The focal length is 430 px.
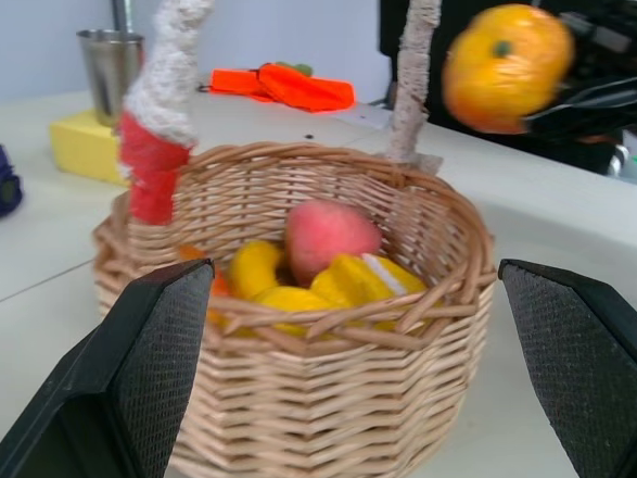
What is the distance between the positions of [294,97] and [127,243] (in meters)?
0.669

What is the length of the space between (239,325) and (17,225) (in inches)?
12.96

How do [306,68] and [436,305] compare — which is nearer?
[436,305]

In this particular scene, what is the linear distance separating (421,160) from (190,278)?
0.217 meters

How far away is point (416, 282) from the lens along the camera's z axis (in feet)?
0.804

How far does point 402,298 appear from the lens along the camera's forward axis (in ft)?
0.495

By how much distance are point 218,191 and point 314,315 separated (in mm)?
178

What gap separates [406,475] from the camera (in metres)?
0.187

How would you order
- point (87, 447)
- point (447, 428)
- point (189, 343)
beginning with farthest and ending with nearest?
point (447, 428), point (189, 343), point (87, 447)

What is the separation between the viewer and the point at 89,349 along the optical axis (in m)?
0.063

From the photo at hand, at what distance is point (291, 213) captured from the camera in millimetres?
283

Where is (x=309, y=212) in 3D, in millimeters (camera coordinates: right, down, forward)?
(-5, -17, 276)

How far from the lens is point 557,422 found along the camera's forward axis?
79 millimetres

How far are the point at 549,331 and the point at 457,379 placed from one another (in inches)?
4.30

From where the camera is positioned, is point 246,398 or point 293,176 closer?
point 246,398

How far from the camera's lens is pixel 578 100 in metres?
0.217

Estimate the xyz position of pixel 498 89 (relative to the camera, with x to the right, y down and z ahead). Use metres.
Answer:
(0.085, -0.071, 0.200)

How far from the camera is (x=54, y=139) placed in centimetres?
43.2

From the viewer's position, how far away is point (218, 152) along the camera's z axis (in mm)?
284

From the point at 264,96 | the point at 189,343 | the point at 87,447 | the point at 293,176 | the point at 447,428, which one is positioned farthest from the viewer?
the point at 264,96

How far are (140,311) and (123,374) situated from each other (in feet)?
0.040

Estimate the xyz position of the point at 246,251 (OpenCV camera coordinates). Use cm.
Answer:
(-4.5, 0.8, 27.3)

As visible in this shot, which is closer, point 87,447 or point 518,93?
point 87,447
